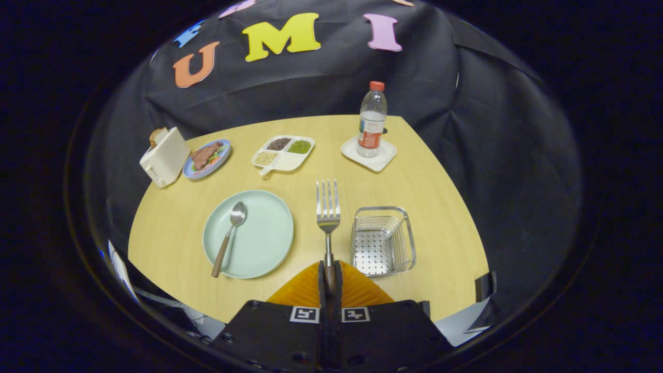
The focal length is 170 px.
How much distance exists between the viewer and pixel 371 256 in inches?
10.35

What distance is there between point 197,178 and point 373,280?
59.5 cm

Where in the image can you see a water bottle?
(371, 120)

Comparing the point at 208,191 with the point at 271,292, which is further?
the point at 208,191

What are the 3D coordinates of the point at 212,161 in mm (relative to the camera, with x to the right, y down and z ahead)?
(-421, -113, 441)

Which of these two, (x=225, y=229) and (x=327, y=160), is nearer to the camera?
(x=225, y=229)

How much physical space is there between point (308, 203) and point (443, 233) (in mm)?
296

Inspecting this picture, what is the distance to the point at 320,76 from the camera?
1.929 ft

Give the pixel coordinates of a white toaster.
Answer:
(164, 156)

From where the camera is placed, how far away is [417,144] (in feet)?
1.630

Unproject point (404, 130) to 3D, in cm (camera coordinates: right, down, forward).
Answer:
(25.9, -26.1, 56.2)

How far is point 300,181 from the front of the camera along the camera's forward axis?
1.298ft

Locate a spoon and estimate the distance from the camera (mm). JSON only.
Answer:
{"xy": [229, 235], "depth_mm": 267}

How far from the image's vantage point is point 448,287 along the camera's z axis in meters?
0.198

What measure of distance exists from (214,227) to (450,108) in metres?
1.154

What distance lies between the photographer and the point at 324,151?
47.7 centimetres

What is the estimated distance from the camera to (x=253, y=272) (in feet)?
0.746

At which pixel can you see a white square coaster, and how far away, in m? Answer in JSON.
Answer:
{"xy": [377, 163], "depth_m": 0.421}

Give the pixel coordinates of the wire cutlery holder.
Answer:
(382,241)

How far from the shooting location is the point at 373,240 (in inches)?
11.18

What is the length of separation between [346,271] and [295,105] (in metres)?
0.822

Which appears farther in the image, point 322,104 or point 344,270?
point 322,104

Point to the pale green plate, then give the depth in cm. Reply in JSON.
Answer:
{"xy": [264, 235], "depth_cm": 29.1}
